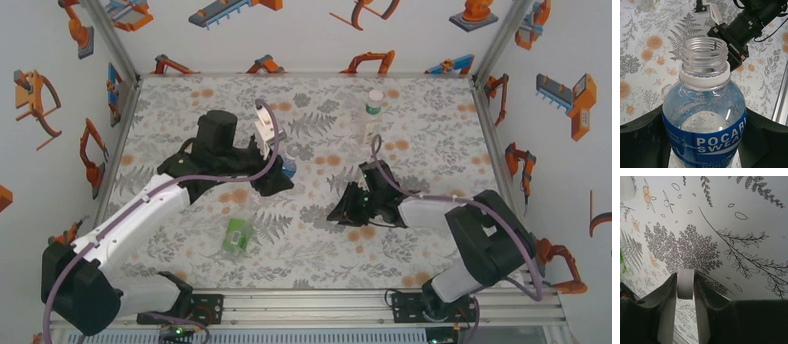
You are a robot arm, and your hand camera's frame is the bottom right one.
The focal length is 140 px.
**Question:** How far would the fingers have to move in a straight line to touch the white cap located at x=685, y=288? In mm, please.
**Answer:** approximately 18 mm

